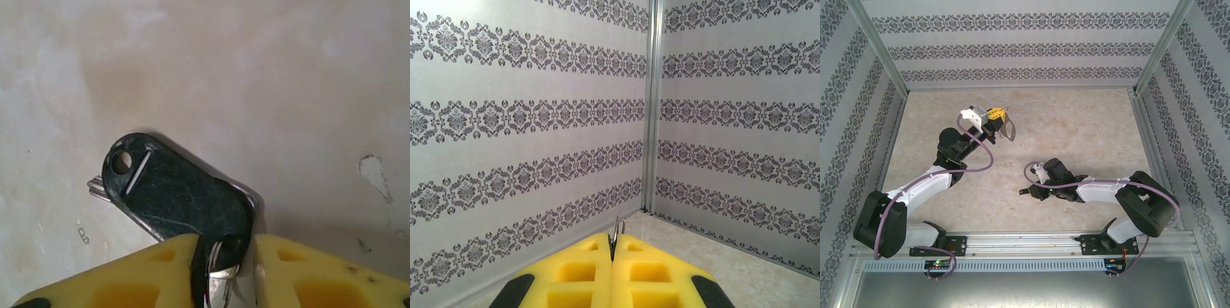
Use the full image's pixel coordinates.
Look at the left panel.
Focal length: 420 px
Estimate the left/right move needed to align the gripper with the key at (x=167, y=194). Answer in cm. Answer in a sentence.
Measured sideways from the fingers, the position of the key at (x=167, y=194) is 1.6 cm left.
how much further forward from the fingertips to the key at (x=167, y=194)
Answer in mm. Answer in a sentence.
The key at (x=167, y=194) lies ahead of the gripper tips, along the gripper axis, by 22 mm.
